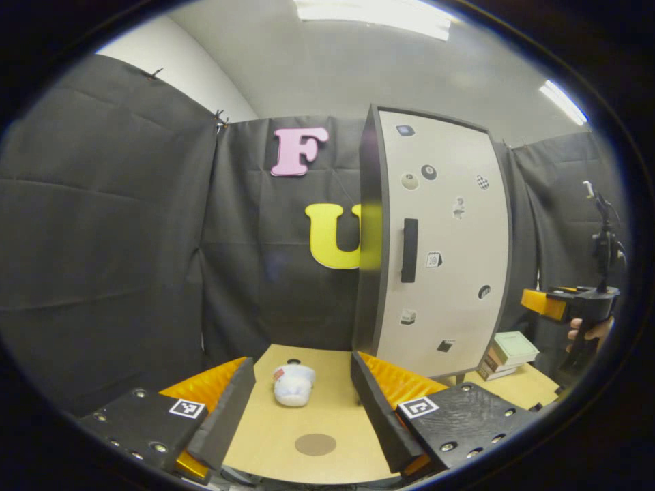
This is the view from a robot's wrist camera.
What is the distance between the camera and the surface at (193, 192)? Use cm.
Somewhere near 90.7 centimetres.
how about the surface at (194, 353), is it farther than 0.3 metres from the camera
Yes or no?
Yes.
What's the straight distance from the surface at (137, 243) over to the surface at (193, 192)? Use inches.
I'd say 17.1 inches.
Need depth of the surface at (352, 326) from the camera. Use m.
That's 1.053 metres.
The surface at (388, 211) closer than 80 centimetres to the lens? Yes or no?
Yes.
